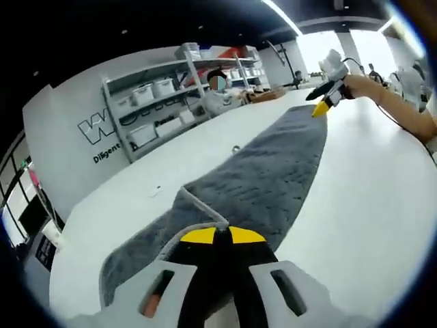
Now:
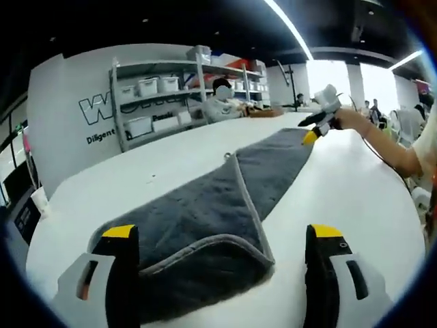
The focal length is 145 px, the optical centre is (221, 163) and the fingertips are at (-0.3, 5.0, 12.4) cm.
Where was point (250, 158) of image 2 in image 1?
[262, 148]
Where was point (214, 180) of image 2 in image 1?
[223, 182]
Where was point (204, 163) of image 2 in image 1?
[211, 161]
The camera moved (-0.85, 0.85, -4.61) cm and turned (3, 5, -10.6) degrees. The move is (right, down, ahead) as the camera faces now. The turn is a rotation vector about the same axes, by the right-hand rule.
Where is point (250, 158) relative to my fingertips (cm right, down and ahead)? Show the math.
Match in image 1: (262, 148)
Lens distortion: small
Without the rotation = (262, 148) rotated by (-3, -5, 10.6) degrees = (250, 162)
Disparity in y = 162 - 158 = 4 px, too small to triangulate
Depth ≈ 34.2 cm
Right of the camera = (x - centre x) × depth / focal length = (250 - 221) × 34.2 / 145 = 6.8 cm
Down from the camera = (y - centre y) × depth / focal length = (158 - 163) × 34.2 / 145 = -1.2 cm
Offset = (right, down, depth) - fingertips = (6.8, -1.2, 34.2) - (-0.3, 5.0, 12.4) = (7.1, -6.2, 21.8) cm
Would the fingertips close on that exact spot? no
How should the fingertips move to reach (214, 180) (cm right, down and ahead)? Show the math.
Match in image 1: (223, 182)
Lens distortion: small
Without the rotation = (223, 182) rotated by (-3, -5, 10.6) degrees = (206, 189)
Disparity in y = 189 - 180 = 9 px, too small to triangulate
Depth ≈ 27.4 cm
Right of the camera = (x - centre x) × depth / focal length = (214 - 221) × 27.4 / 145 = -1.3 cm
Down from the camera = (y - centre y) × depth / focal length = (180 - 163) × 27.4 / 145 = 3.2 cm
Offset = (right, down, depth) - fingertips = (-1.3, 3.2, 27.4) - (-0.3, 5.0, 12.4) = (-1.0, -1.8, 15.0) cm
Would the fingertips close on that exact spot? no
